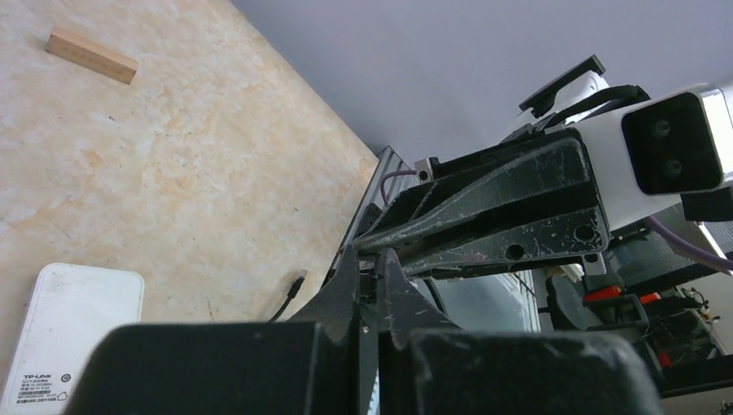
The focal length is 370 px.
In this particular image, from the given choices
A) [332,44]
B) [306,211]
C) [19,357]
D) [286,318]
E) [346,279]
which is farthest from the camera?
[332,44]

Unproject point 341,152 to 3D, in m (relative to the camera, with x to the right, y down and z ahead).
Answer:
(-0.057, -0.100, 0.680)

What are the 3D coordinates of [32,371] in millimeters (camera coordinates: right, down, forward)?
(-220, 106, 240)

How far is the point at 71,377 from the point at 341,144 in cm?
52.1

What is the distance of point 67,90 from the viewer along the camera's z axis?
37.0 cm

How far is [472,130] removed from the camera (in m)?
0.76

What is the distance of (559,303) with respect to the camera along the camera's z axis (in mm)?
1871

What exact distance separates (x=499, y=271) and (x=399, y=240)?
73mm

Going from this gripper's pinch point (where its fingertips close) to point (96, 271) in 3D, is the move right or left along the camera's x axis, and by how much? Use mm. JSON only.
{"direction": "left", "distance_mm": 218}

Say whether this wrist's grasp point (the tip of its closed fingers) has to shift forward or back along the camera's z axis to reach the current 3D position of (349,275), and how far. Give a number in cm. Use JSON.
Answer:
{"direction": "back", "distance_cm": 4.0}

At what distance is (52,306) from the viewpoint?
0.858ft

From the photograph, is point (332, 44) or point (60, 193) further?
point (332, 44)

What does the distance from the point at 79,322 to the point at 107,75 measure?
0.28 meters

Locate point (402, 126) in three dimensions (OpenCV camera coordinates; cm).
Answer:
(6.3, -17.1, 79.1)

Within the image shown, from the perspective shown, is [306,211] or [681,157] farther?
[306,211]

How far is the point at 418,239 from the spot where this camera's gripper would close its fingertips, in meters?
0.03

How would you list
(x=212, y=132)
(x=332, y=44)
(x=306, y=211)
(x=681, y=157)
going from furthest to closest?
(x=332, y=44) → (x=306, y=211) → (x=212, y=132) → (x=681, y=157)

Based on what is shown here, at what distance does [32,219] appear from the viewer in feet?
0.97

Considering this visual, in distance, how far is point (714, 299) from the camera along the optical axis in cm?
384.1

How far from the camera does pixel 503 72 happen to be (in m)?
0.69

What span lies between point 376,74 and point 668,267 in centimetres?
503.7

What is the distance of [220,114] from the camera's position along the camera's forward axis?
50.8cm

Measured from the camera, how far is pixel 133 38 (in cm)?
46.3

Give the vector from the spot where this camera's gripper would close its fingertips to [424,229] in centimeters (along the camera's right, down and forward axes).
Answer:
(2.4, -0.9, 2.4)

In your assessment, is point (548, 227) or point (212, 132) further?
point (212, 132)

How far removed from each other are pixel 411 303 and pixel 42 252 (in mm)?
338
